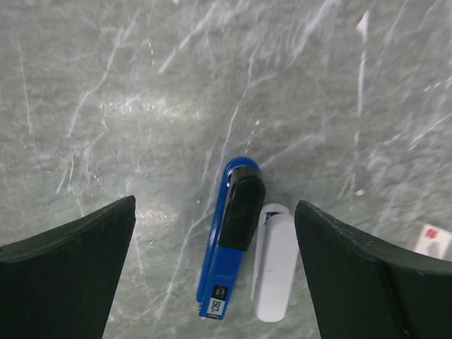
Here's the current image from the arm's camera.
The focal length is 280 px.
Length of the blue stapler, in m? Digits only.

0.150

